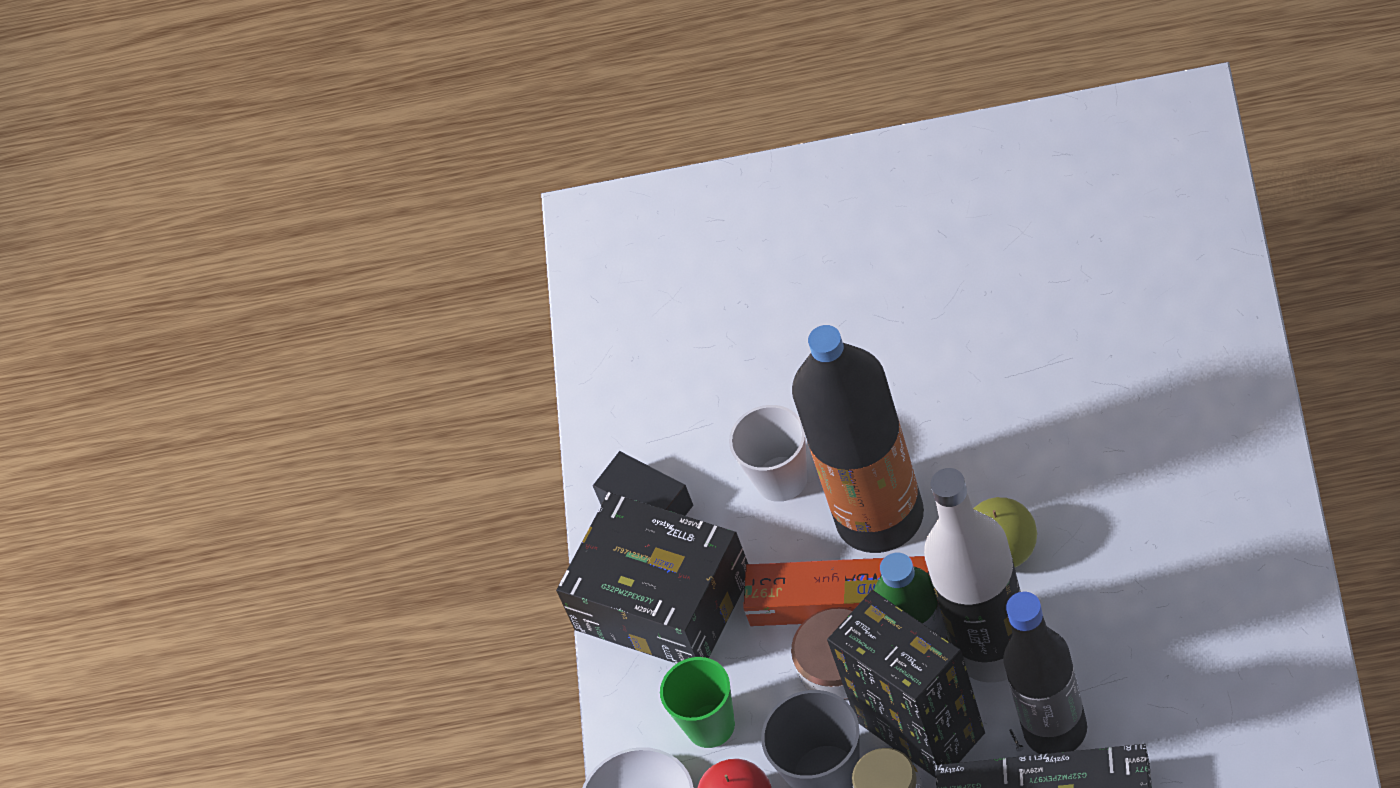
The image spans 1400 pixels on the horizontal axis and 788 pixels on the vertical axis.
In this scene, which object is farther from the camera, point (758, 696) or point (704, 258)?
point (704, 258)

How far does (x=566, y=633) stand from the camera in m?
4.420

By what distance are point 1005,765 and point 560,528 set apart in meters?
1.192

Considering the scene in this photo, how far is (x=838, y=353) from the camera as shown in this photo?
132.96 inches

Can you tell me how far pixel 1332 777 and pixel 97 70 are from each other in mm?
2303

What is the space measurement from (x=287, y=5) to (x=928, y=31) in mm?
886

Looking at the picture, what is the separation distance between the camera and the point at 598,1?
493.6 centimetres

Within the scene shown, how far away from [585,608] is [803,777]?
30.3 cm

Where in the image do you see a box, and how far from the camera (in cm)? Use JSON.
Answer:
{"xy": [653, 580], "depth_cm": 354.6}

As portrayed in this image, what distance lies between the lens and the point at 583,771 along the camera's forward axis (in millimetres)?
4314

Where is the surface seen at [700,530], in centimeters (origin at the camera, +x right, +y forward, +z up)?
(0.0, 356.6, -13.0)

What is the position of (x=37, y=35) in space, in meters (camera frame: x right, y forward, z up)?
(-0.905, 5.103, 0.489)

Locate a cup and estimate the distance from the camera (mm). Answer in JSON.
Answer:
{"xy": [771, 451], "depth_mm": 3677}

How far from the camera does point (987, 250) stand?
3.773m

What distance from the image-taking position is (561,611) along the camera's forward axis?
14.558 ft

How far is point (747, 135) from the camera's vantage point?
15.637ft

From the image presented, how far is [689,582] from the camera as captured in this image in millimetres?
3537

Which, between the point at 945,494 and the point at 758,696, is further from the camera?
the point at 758,696

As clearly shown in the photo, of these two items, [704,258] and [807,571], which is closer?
[807,571]
